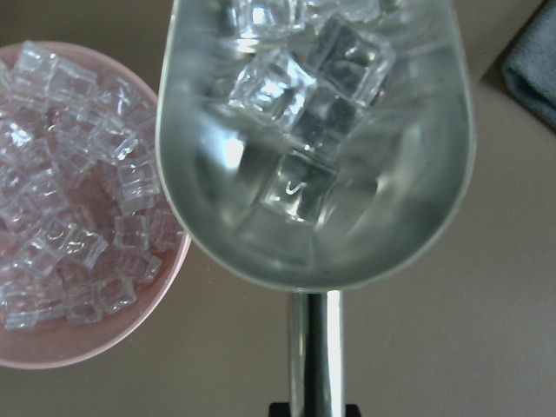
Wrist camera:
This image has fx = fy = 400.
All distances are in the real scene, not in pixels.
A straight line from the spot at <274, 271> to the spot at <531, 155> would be 29 centimeters long.
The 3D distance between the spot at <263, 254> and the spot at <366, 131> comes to 6 centimeters.
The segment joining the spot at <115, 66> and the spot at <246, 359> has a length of 24 centimeters.
